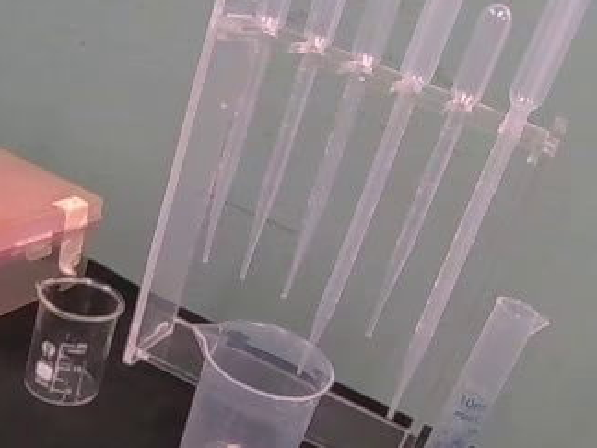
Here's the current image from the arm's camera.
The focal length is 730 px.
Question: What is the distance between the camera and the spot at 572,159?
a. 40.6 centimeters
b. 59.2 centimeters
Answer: b.

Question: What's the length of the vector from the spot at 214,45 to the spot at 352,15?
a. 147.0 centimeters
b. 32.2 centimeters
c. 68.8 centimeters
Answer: b.

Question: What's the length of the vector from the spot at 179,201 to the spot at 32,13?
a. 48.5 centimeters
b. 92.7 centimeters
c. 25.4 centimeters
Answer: a.

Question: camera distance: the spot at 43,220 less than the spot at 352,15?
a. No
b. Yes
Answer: b.

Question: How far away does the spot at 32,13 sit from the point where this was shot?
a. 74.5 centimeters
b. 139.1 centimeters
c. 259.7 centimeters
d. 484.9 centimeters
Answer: a.

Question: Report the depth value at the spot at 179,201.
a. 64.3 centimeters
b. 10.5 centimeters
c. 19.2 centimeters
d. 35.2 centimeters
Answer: d.

